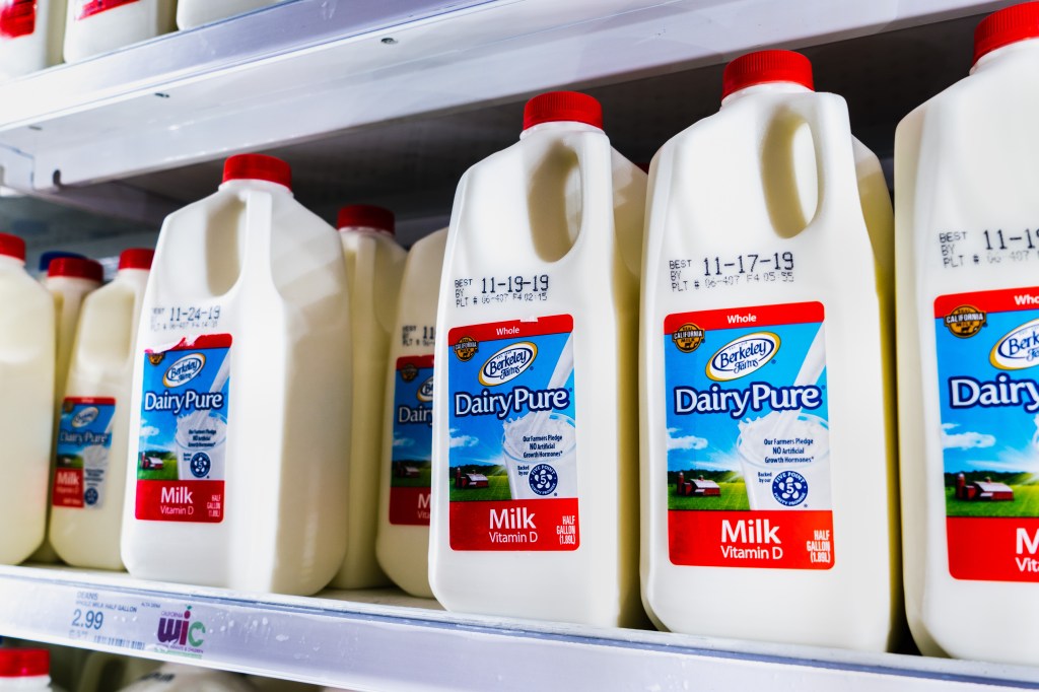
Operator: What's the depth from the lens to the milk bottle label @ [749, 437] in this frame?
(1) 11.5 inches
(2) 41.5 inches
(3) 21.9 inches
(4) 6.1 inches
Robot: (3) 21.9 inches
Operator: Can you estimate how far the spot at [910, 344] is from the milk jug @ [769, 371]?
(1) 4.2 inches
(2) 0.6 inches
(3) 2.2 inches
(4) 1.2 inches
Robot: (3) 2.2 inches
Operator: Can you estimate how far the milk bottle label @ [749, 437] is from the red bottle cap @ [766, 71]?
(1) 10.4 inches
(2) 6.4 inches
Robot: (2) 6.4 inches
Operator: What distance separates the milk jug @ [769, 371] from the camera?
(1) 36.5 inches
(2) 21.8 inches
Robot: (2) 21.8 inches
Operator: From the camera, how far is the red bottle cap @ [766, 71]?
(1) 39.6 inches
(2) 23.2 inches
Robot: (2) 23.2 inches
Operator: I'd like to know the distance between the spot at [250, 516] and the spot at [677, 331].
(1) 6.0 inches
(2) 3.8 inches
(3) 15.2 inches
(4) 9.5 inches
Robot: (4) 9.5 inches
